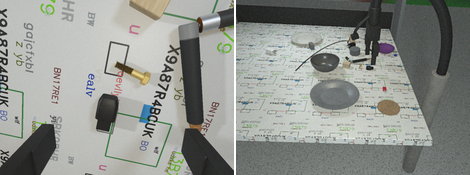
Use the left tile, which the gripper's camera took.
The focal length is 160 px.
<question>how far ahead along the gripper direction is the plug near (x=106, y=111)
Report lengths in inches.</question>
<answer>about 1.4 inches</answer>
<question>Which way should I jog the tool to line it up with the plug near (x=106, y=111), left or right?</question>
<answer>left</answer>
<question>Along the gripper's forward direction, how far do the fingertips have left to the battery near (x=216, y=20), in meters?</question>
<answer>about 0.034 meters</answer>
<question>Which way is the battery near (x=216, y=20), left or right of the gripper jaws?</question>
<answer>right</answer>
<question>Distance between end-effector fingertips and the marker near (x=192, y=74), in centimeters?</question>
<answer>about 8.9 centimeters</answer>
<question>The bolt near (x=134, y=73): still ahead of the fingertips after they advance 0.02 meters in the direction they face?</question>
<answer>yes</answer>
